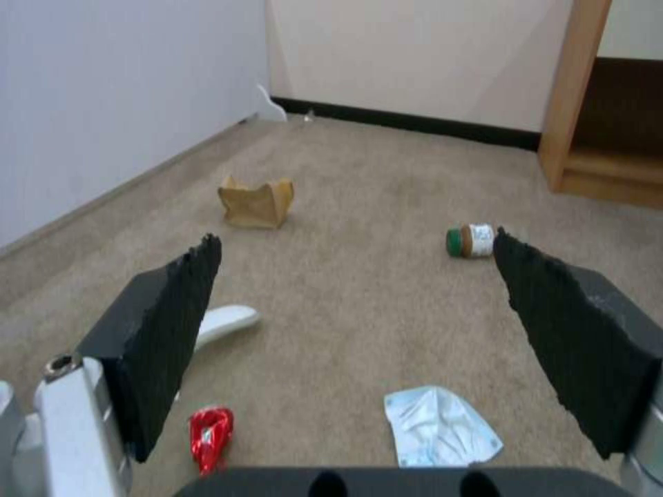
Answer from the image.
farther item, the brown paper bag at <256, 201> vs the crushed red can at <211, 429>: the brown paper bag
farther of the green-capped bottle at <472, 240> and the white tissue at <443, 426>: the green-capped bottle
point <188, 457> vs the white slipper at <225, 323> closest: point <188, 457>
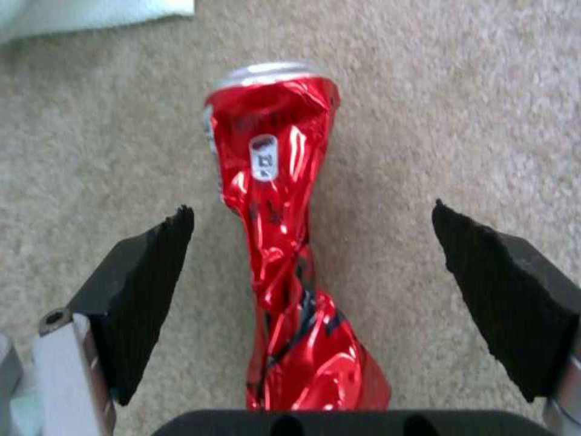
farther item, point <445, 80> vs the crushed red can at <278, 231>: point <445, 80>
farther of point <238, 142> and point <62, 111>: point <62, 111>
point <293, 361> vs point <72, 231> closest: point <293, 361>
